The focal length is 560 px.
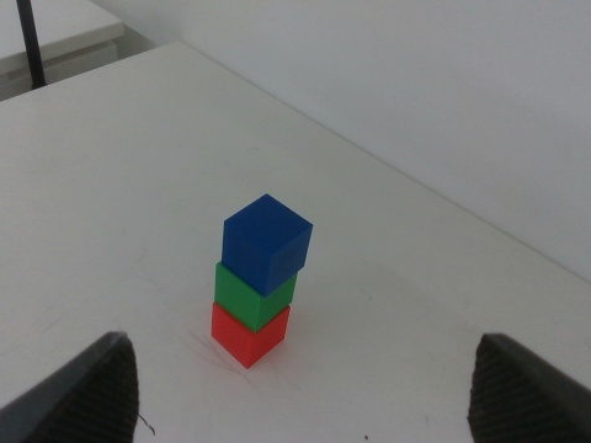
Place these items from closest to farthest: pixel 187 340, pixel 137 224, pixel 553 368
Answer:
pixel 553 368 < pixel 187 340 < pixel 137 224

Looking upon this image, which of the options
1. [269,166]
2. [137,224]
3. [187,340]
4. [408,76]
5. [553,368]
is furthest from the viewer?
[269,166]

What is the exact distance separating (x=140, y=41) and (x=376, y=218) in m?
0.576

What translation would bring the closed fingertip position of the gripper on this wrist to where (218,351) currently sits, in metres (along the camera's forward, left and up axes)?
(0.406, 0.076, -0.091)

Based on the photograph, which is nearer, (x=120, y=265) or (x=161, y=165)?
(x=120, y=265)

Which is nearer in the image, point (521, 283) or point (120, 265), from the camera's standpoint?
point (120, 265)

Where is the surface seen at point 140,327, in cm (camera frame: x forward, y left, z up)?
(53.0, 14.8, -10.2)

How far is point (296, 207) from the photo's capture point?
68.1cm

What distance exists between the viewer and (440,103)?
2.197 ft

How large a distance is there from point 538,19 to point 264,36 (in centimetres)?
37.8

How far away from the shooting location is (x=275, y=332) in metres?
0.516

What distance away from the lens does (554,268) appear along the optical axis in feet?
2.205

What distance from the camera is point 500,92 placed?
24.26 inches

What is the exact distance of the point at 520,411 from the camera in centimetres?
10.0

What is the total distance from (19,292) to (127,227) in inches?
5.12

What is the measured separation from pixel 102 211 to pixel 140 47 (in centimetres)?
48.1

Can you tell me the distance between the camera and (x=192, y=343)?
1.725ft

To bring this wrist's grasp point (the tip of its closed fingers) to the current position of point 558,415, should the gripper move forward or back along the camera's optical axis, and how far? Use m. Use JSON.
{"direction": "back", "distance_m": 0.030}

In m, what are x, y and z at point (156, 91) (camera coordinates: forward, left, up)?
(0.804, 0.201, 0.189)

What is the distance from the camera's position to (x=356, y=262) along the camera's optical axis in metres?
0.632

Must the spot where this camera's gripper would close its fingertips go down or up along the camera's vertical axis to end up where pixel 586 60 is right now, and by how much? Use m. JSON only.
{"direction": "up", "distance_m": 0.187}

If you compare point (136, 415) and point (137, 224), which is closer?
point (136, 415)

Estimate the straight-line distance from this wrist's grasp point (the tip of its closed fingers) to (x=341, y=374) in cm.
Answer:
42.7

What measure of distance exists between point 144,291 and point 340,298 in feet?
0.668

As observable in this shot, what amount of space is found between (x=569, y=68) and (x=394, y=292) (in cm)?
28.5

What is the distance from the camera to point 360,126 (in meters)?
0.764

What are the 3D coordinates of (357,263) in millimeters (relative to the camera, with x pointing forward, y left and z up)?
(631, -70, -48)
